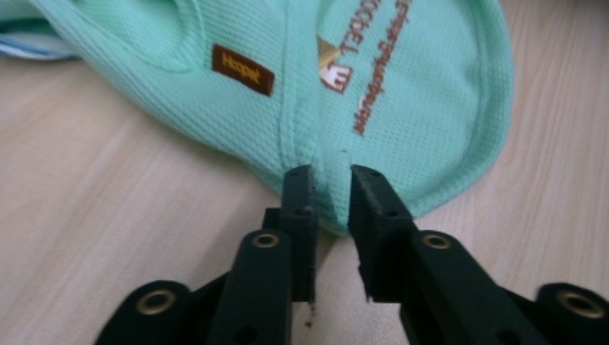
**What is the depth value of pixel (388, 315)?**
11.7 centimetres.

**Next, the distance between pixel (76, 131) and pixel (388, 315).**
14.4 centimetres.

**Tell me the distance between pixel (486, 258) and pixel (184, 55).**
14.7 centimetres.

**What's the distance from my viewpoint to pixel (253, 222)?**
12.3 centimetres.

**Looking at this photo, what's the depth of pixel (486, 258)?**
13.0 centimetres.

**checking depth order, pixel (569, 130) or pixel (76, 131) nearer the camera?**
Pixel (76, 131).

